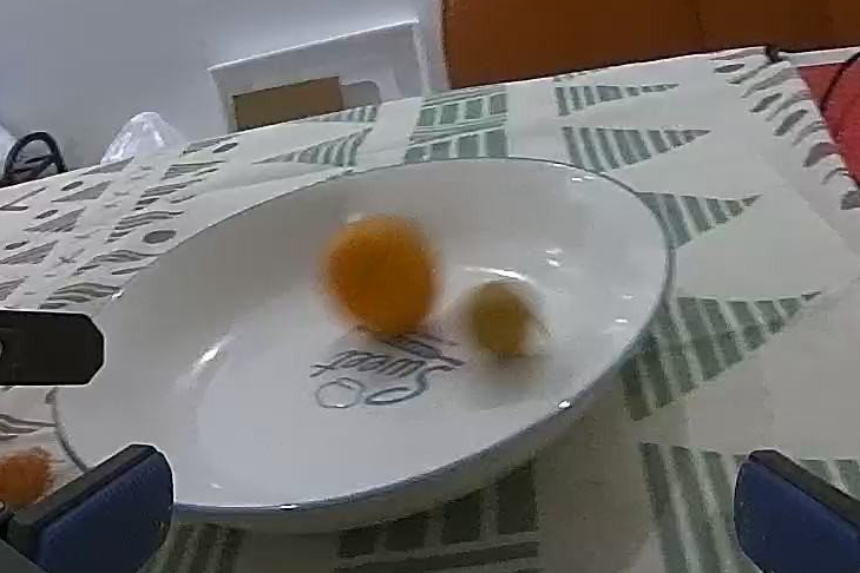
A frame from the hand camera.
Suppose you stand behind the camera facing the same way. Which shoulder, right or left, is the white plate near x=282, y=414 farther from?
right
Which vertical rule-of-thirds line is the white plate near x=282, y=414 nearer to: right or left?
left
